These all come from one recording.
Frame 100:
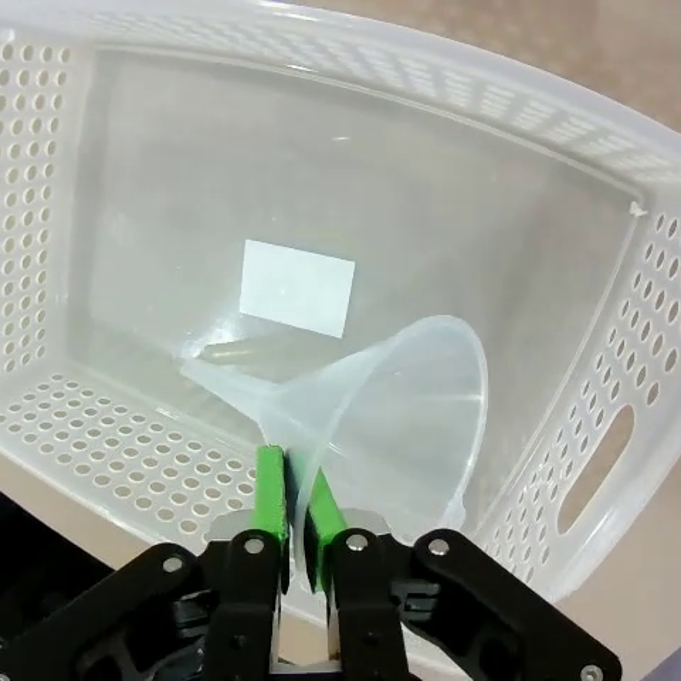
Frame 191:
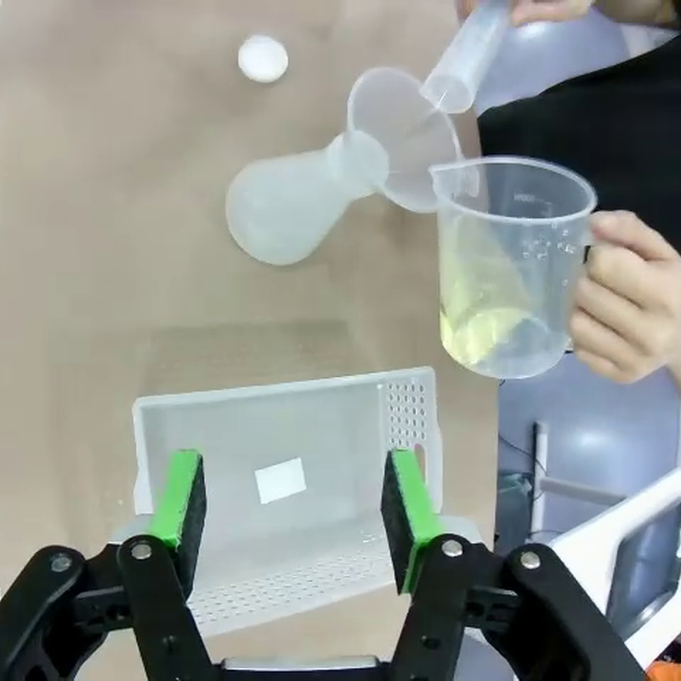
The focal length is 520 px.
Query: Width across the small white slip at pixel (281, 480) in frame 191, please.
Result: Just about 5.0 cm.
